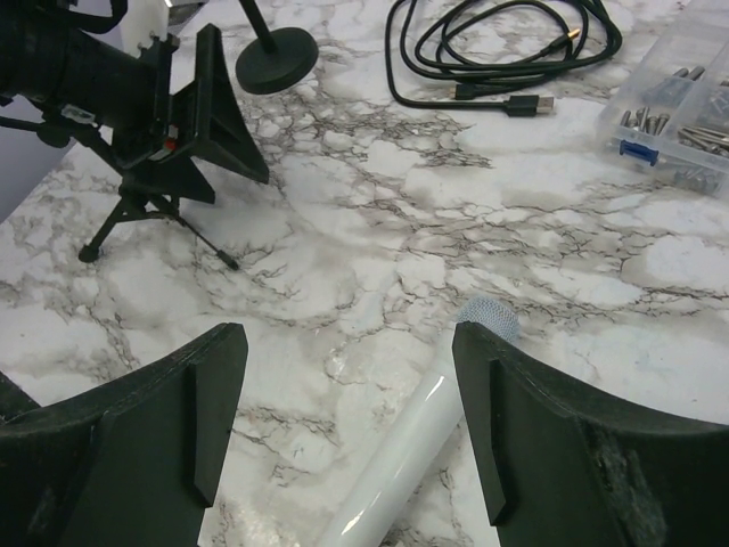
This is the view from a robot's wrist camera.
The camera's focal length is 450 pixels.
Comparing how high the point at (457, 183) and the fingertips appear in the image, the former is higher.
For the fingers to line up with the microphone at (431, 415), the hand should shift 4.6 cm to the right.
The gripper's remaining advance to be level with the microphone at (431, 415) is 3.3 cm.
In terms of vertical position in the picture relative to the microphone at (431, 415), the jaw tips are further up.
